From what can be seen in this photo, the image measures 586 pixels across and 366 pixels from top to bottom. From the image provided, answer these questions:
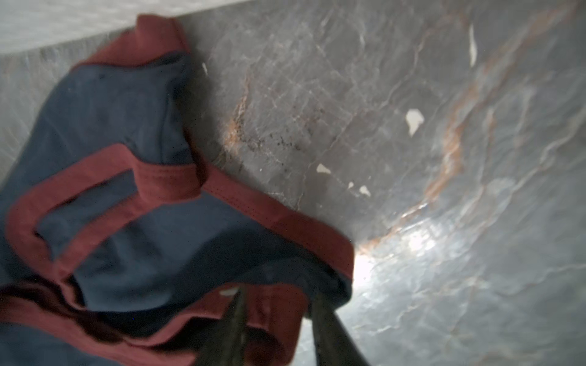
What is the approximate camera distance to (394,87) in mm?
97

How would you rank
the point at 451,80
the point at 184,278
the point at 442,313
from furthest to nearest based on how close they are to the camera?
the point at 184,278
the point at 442,313
the point at 451,80

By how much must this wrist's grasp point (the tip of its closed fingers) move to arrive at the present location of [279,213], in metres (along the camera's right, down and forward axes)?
(-0.001, -0.033, 0.028)

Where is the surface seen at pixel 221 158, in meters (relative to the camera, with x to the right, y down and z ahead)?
(-0.037, -0.014, 0.127)

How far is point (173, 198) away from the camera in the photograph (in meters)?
0.118

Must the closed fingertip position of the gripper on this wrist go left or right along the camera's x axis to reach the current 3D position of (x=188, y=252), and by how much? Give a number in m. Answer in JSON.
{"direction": "left", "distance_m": 0.061}

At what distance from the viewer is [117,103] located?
11.3cm

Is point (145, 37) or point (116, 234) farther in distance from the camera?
point (116, 234)

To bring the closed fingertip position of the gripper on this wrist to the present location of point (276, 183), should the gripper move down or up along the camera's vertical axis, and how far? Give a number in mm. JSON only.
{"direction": "up", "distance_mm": 50}

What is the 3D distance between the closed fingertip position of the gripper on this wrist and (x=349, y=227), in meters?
0.052

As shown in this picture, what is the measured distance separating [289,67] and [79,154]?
0.143 metres

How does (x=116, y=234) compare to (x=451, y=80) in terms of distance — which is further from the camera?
(x=116, y=234)

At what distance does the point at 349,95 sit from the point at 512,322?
137 mm

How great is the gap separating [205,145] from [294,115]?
5.8 centimetres

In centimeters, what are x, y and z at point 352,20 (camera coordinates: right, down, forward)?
(3.3, -7.1, 9.6)

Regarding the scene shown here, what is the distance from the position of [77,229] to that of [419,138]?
22.8 centimetres

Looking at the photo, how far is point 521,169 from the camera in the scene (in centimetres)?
9.2

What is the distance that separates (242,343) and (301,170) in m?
0.080

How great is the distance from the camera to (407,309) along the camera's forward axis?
0.387 ft

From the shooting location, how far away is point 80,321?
0.570 ft

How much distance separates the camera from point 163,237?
13.9 centimetres

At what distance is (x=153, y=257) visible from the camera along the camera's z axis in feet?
0.471

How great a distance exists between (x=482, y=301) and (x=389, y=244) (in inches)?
2.08

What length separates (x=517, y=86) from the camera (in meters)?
0.086

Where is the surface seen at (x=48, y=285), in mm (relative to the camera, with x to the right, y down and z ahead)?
(-200, 83, 176)

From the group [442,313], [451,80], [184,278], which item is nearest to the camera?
[451,80]
